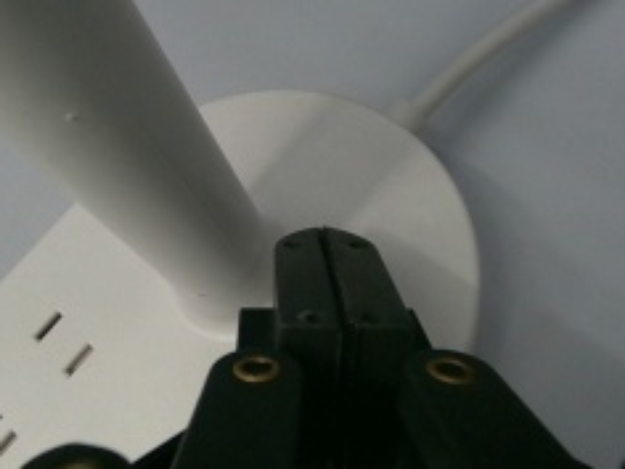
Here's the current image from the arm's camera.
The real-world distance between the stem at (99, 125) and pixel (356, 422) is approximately 49 mm.
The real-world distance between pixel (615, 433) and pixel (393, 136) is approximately 78 mm.
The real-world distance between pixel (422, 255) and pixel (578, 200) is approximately 54 mm.
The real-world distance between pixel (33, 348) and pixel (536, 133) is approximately 137 mm.
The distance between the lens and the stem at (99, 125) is 64 mm.
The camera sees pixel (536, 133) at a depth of 157 mm.
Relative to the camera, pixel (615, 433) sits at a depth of 125 mm.
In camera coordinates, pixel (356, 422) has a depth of 76 mm.
